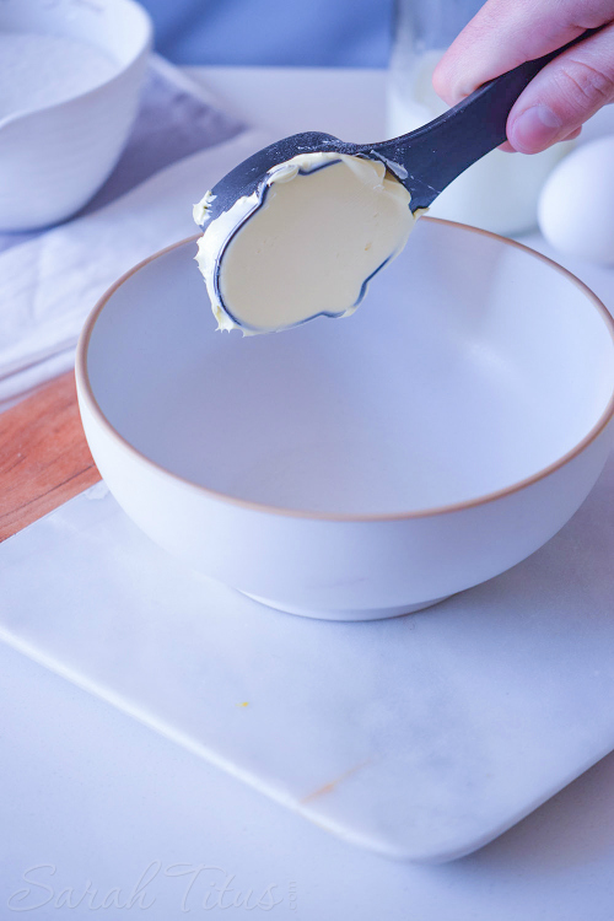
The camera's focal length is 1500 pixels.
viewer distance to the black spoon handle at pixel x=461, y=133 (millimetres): 367
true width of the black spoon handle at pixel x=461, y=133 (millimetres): 14
